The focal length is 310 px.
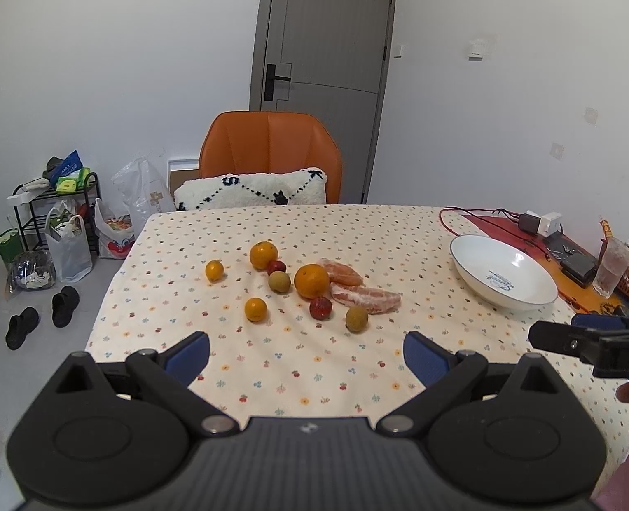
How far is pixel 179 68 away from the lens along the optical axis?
1441mm

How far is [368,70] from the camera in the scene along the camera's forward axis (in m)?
1.767

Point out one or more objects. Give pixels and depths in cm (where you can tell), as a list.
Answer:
- rack (53,193): 132.9 cm
- glass (613,267)
- empty white bowl (468,256): 48.9 cm
- orange chair (271,145): 99.9 cm
- white cushion (250,191): 86.8 cm
- flowered tablecloth (312,370): 27.7 cm

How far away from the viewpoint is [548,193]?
86.0cm

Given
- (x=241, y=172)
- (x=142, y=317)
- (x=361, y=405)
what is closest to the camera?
(x=361, y=405)

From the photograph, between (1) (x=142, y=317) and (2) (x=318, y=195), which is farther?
(2) (x=318, y=195)

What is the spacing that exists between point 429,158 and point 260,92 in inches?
42.10

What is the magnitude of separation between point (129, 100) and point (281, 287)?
1802 millimetres

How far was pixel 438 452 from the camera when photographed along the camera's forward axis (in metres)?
0.048

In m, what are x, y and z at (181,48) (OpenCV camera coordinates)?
(-0.776, -1.228, 1.380)

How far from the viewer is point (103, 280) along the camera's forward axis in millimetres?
1441

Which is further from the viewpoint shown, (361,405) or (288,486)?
(361,405)

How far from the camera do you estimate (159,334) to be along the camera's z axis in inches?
11.24

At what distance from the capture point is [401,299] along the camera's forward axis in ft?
1.279

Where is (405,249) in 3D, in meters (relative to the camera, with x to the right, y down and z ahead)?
(0.159, -0.010, 0.518)

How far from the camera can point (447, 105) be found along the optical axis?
1.328m

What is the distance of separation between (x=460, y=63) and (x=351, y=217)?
1210 millimetres

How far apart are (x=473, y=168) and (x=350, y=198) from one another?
111.7 cm
